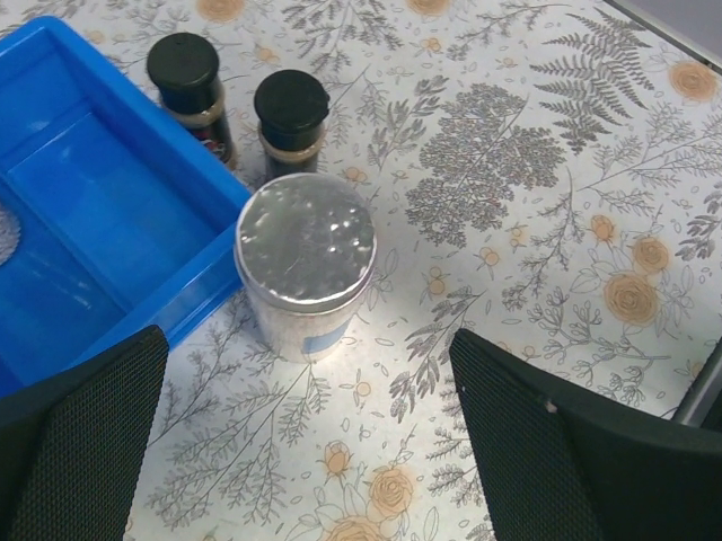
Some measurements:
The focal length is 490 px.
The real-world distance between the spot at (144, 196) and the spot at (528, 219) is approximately 28.6 cm.
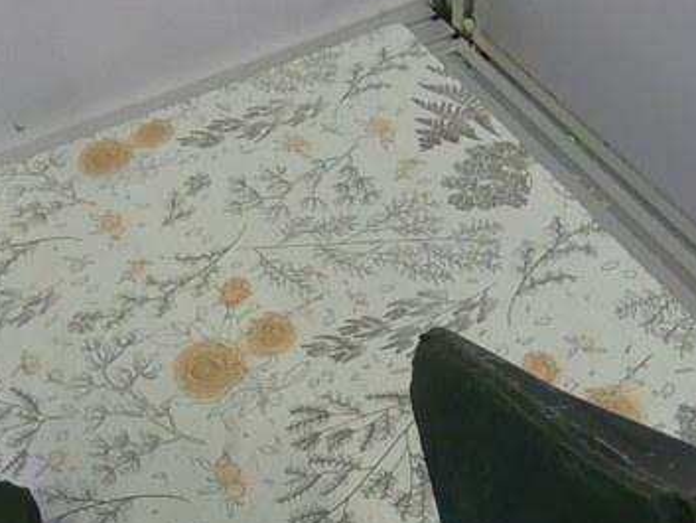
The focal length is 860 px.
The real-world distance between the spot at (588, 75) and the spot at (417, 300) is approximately 23.6 cm.
